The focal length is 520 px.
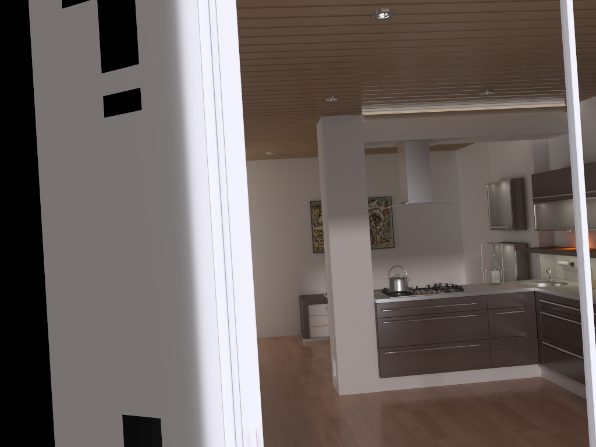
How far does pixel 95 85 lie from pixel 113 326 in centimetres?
68

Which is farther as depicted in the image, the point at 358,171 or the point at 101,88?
the point at 358,171

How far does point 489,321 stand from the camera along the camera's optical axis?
5.04 metres

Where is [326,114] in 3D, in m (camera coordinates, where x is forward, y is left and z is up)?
(4.92, -0.27, 1.04)

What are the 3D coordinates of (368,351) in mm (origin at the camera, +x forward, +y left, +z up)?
(5003, -680, -1238)

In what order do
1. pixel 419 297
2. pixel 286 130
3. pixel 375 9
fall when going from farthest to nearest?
pixel 286 130, pixel 419 297, pixel 375 9

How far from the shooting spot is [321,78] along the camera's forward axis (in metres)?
3.71

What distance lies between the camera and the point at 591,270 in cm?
477

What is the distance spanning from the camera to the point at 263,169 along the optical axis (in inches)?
310

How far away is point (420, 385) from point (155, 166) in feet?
14.1

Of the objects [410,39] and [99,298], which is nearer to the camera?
[99,298]

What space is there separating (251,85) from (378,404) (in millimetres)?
2979

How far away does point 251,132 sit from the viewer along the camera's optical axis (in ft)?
18.3

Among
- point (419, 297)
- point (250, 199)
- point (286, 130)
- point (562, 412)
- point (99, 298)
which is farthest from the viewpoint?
point (250, 199)

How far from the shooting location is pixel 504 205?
20.0 ft

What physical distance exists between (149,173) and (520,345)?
464 centimetres

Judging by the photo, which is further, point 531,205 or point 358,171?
point 531,205

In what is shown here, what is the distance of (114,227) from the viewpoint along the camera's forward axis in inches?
57.1

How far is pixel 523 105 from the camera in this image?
5.06m

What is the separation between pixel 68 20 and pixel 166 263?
0.74m

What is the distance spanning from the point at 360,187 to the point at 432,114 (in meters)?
1.03

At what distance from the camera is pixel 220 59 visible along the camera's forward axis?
1.51 m

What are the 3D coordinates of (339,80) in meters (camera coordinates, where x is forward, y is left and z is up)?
(3.79, -0.31, 1.05)
